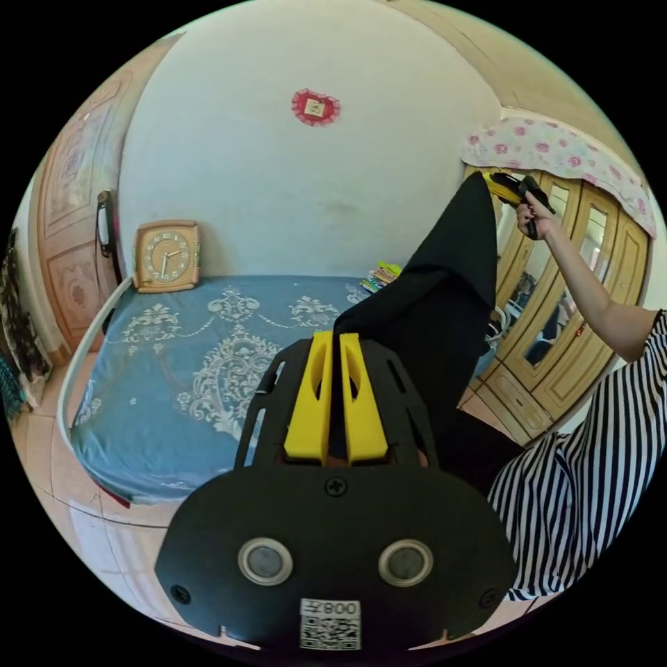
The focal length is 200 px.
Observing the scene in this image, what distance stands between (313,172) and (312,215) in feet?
0.942

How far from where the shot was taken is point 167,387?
0.499 meters

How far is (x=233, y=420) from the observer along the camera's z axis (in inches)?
20.23

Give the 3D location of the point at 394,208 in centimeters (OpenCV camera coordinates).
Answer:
(46.7, -105.9, 134.3)

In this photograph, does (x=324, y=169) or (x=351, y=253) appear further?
(x=351, y=253)

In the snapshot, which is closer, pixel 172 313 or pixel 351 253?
pixel 172 313

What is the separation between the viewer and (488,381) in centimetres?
169.4

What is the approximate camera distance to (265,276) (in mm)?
1268

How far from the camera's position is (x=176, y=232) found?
79.0 centimetres

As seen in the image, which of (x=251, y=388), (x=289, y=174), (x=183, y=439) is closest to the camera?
(x=183, y=439)

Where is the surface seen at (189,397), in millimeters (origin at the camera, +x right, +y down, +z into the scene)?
(-476, 191, 507)

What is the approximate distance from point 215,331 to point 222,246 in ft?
2.117

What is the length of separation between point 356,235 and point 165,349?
4.669ft

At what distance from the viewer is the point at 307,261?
1.374m

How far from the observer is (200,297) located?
913 millimetres

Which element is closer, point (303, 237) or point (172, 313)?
point (172, 313)

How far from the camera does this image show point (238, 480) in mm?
46

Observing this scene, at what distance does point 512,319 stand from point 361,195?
1685mm

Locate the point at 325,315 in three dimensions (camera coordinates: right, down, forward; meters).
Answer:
(-0.062, -0.125, 1.067)

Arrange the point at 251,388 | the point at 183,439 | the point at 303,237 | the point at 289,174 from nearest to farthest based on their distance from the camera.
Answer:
1. the point at 183,439
2. the point at 251,388
3. the point at 289,174
4. the point at 303,237

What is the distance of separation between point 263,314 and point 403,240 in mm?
1422

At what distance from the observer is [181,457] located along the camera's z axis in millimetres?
369

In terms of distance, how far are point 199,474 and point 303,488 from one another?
1.963 ft
